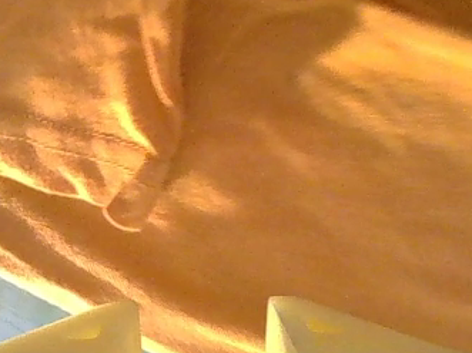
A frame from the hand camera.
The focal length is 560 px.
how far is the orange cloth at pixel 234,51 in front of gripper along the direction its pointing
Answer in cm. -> 7.1
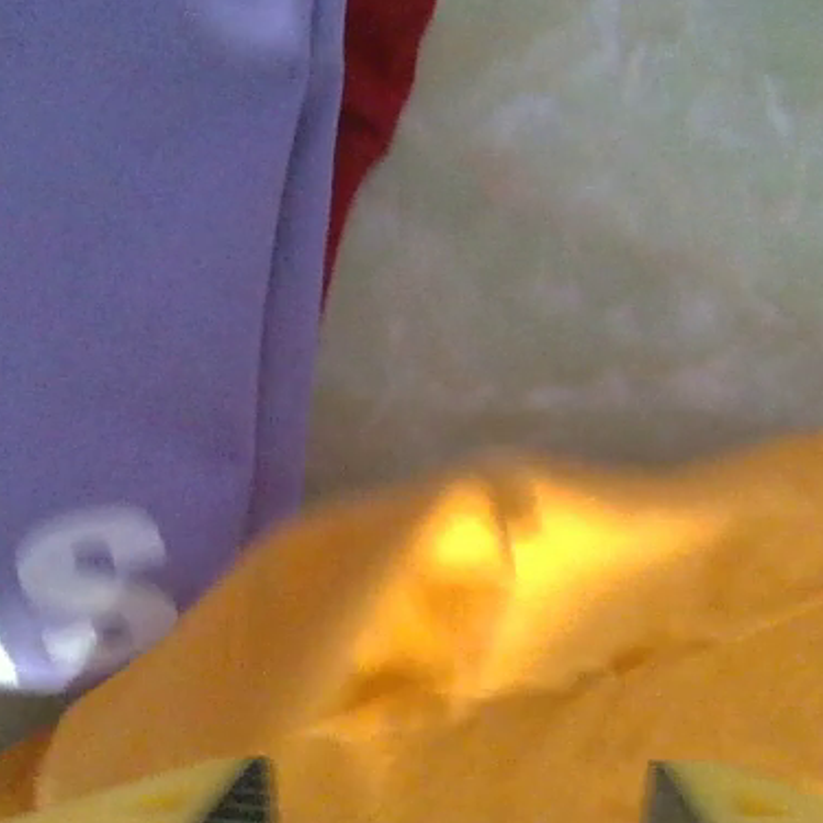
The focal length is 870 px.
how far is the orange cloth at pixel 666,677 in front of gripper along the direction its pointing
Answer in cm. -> 14.6
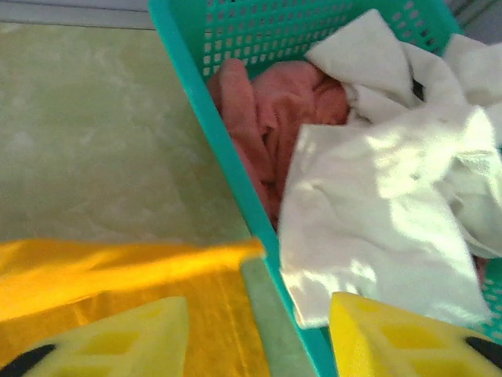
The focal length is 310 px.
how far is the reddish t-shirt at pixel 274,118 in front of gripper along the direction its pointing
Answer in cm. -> 17.0
